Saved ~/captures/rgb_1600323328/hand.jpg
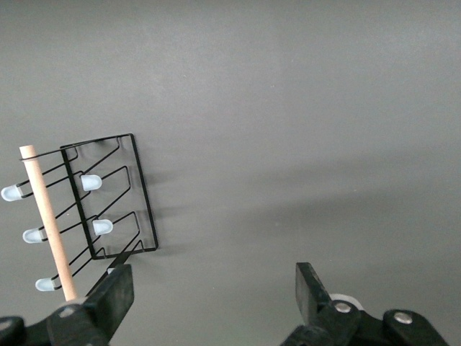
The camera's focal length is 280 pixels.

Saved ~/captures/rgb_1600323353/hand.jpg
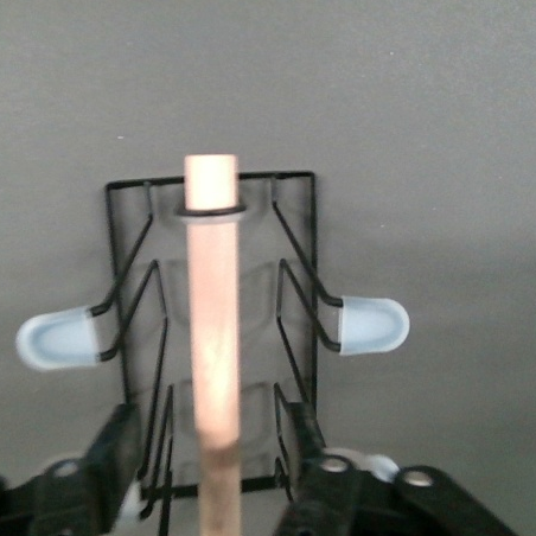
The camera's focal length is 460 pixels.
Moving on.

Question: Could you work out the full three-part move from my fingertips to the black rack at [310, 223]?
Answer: right by 5.5 cm, up by 8.2 cm, forward by 15.0 cm

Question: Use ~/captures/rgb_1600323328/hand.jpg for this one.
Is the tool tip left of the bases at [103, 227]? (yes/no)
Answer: no

